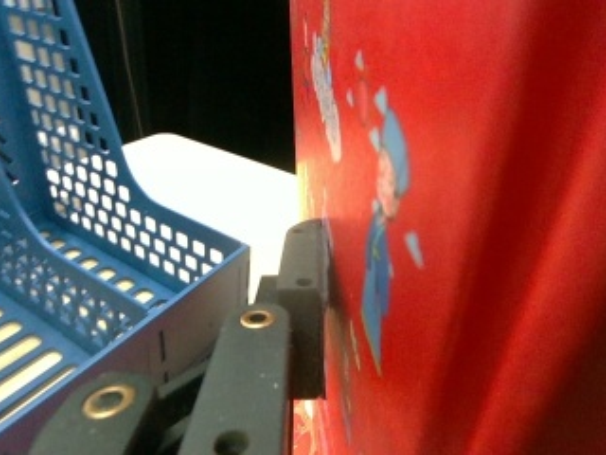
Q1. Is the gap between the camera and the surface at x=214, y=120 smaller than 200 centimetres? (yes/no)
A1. yes

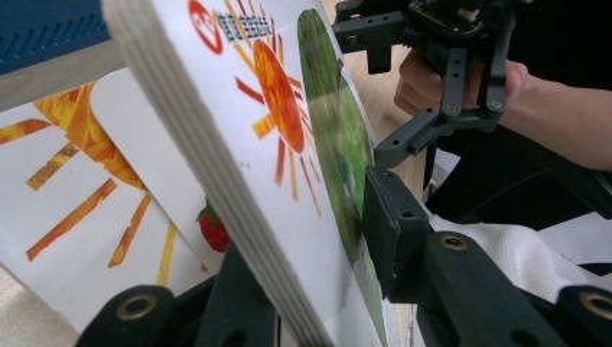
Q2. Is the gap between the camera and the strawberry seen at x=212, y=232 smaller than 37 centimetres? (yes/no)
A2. yes

